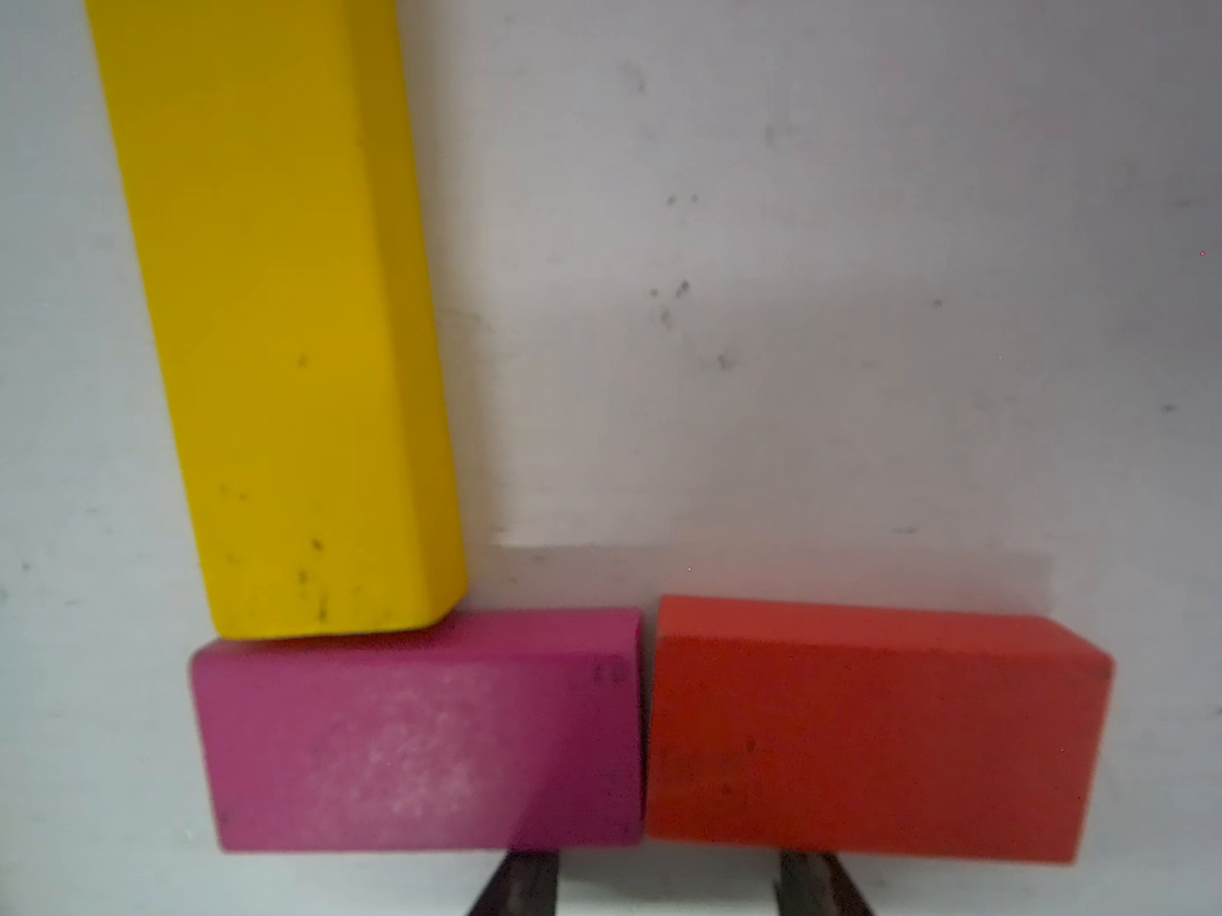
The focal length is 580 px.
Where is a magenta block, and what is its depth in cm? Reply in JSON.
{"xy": [417, 727], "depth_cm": 8.0}
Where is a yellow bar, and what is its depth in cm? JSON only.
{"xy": [294, 314], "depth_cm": 7.0}
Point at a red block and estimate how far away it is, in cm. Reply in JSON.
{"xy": [872, 727], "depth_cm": 7.6}
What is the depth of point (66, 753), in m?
0.093
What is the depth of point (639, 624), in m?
0.089
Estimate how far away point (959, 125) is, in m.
0.075
